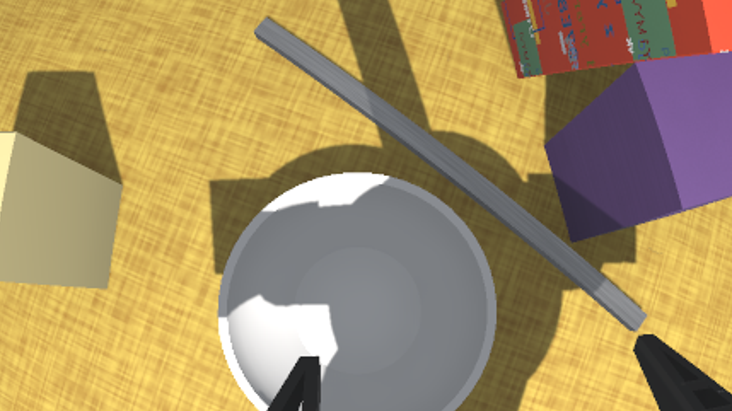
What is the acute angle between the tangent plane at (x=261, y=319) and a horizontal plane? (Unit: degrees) 49
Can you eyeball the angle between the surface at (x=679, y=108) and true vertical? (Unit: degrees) 90
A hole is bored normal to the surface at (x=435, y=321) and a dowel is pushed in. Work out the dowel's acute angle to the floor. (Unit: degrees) 46
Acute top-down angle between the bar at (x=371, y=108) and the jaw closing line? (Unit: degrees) 41
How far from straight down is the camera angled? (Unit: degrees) 10
